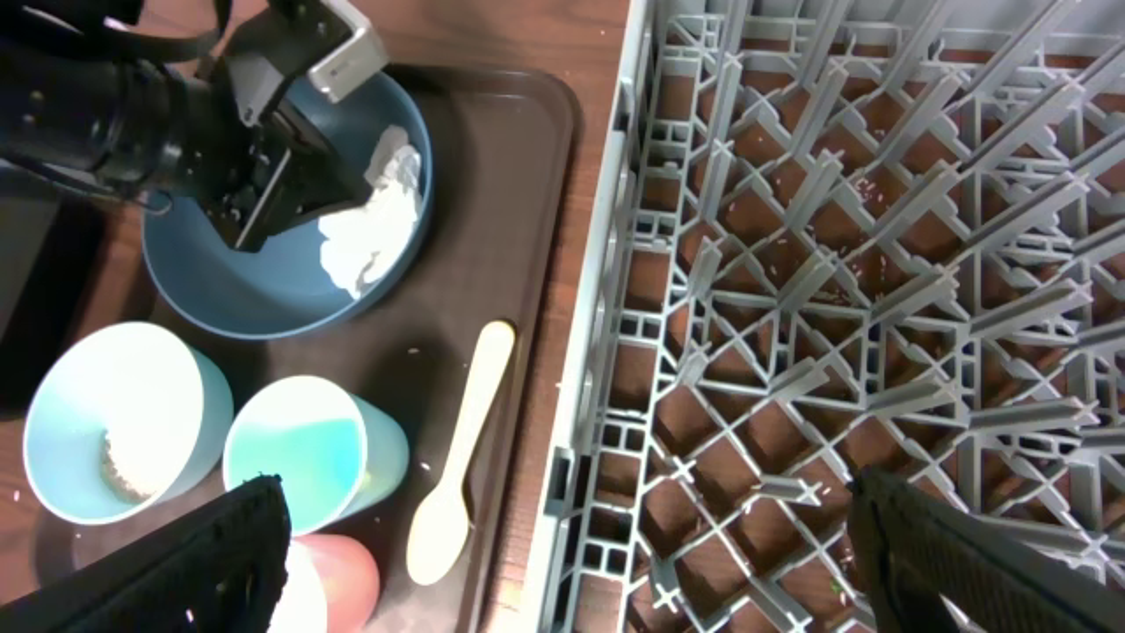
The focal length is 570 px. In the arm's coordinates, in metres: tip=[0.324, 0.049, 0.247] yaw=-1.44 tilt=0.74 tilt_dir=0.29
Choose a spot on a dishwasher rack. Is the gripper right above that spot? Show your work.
Dishwasher rack: at (853, 287)
Where the gripper would land: (617, 501)
Error right in the image ≈ 0.141 m
Error up in the image ≈ 0.122 m
Image right, in the arm's axes = (cos(yaw), sin(yaw)) = (cos(-1.44), sin(-1.44)) = (0.130, -0.991)
Image up, in the arm's axes = (-sin(yaw), cos(yaw)) = (0.991, 0.130)
Move = error right × image right + error up × image up = 0.141 × (0.130, -0.991) + 0.122 × (0.991, 0.130) = (0.139, -0.124) m
Target = tip + move = (0.324, 0.049) + (0.139, -0.124) = (0.463, -0.075) m
Length of the move = √(0.139² + (-0.124)²) = 0.186 m
Lined up (within 0.02 m)? 0.186 ≥ 0.02, so no
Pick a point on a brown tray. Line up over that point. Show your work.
Brown tray: at (501, 115)
Where the gripper would land: (617, 501)
Error right in the image ≈ -0.079 m
Error up in the image ≈ 0.267 m
Image right, in the arm's axes = (cos(yaw), sin(yaw)) = (cos(-1.44), sin(-1.44)) = (0.130, -0.991)
Image up, in the arm's axes = (-sin(yaw), cos(yaw)) = (0.991, 0.130)
Move = error right × image right + error up × image up = -0.079 × (0.130, -0.991) + 0.267 × (0.991, 0.130) = (0.254, 0.113) m
Target = tip + move = (0.324, 0.049) + (0.254, 0.113) = (0.578, 0.162) m
Length of the move = √(0.254² + 0.113²) = 0.278 m
Lined up before moving (within 0.02 m)? 0.278 ≥ 0.02, so no
